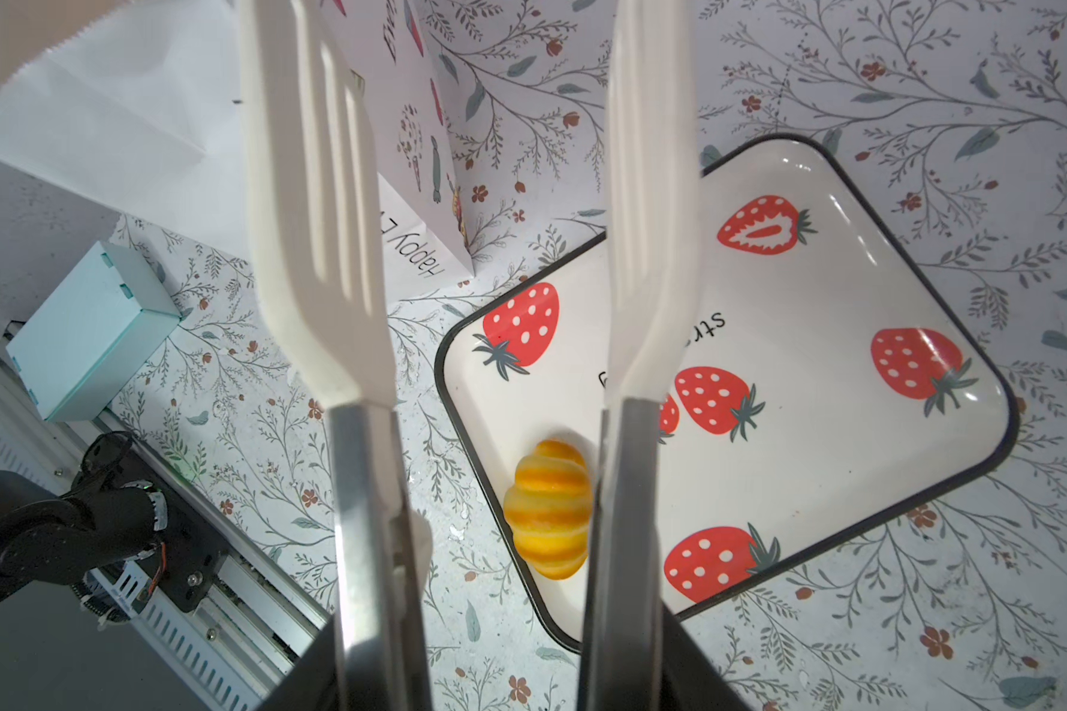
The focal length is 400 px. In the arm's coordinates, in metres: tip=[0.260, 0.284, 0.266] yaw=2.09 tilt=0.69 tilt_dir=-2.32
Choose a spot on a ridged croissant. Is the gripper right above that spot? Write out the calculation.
Ridged croissant: at (549, 496)
Going straight down, the gripper lands at: (499, 579)
Offset right in the image ≈ -0.013 m (measured in the arm's xy plane; from this camera angle, the point appears right of the landing spot)
Offset up in the image ≈ -0.010 m (measured in the arm's xy plane; from this camera angle, the point appears above the landing spot)
Image right, in the arm's axes = (cos(yaw), sin(yaw)) = (cos(2.09), sin(2.09)) = (-0.496, 0.868)
Image up, in the arm's axes = (-sin(yaw), cos(yaw)) = (-0.868, -0.496)
Move = offset right * image right + offset up * image up = -0.013 * (-0.496, 0.868) + (-0.010) * (-0.868, -0.496) = (0.015, -0.006) m
New position = tip + move = (0.260, 0.284) + (0.015, -0.006) = (0.275, 0.278) m
Length of the move = sqrt(0.015^2 + (-0.006)^2) = 0.016 m
Lined up (within 0.02 m)? 0.016 < 0.02, so yes
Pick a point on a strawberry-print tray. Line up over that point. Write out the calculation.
Strawberry-print tray: at (841, 406)
Going straight down, the gripper lands at: (499, 579)
Offset right in the image ≈ 0.197 m
Offset up in the image ≈ 0.047 m
Image right, in the arm's axes = (cos(yaw), sin(yaw)) = (cos(2.09), sin(2.09)) = (-0.496, 0.868)
Image up, in the arm's axes = (-sin(yaw), cos(yaw)) = (-0.868, -0.496)
Move = offset right * image right + offset up * image up = 0.197 * (-0.496, 0.868) + 0.047 * (-0.868, -0.496) = (-0.139, 0.148) m
New position = tip + move = (0.260, 0.284) + (-0.139, 0.148) = (0.121, 0.432) m
Length of the move = sqrt((-0.139)^2 + 0.148^2) = 0.203 m
Already lined up (within 0.02 m)? 0.203 >= 0.02, so no
